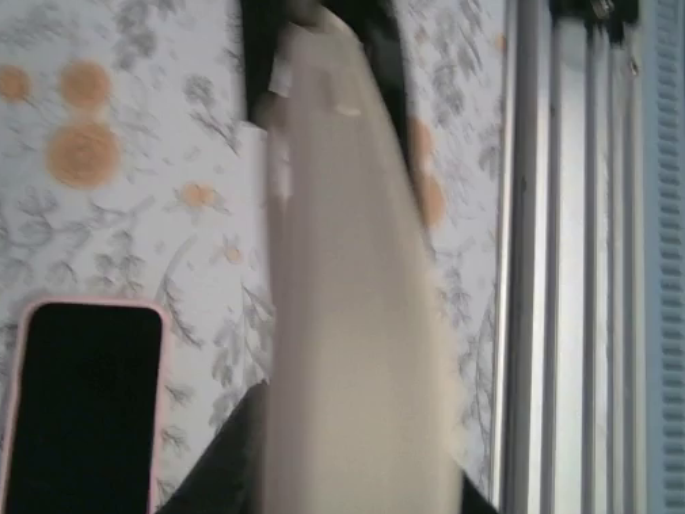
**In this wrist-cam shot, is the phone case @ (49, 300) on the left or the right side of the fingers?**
That's left.

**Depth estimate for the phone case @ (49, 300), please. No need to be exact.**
That's 312 millimeters.

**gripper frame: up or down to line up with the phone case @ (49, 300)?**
Shift down.

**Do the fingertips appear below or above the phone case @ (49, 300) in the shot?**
The fingertips appear below the phone case @ (49, 300) in the shot.

